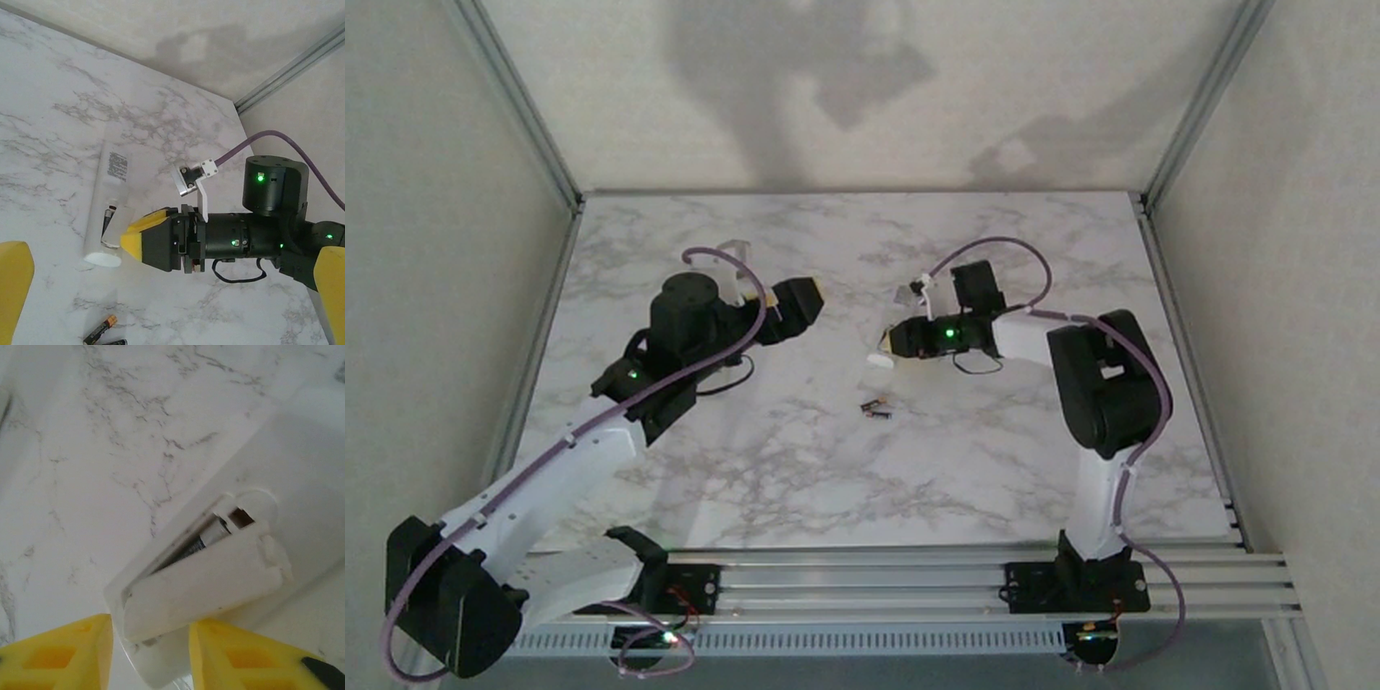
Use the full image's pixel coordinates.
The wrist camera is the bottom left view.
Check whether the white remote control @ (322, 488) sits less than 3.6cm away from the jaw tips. no
